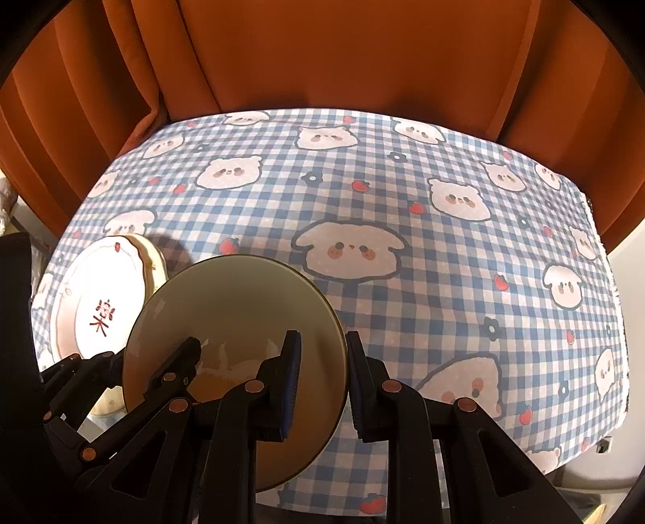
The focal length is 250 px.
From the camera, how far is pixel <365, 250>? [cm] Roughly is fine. Around 26cm.
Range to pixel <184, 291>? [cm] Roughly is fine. Looks like 13cm.
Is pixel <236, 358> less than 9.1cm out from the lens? No
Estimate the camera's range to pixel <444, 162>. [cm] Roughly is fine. Roughly 34cm from the viewpoint.
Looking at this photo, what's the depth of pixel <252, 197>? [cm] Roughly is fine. Pixel <252, 197> sits about 30cm away.
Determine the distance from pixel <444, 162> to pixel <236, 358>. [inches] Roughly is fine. Looks like 16in.
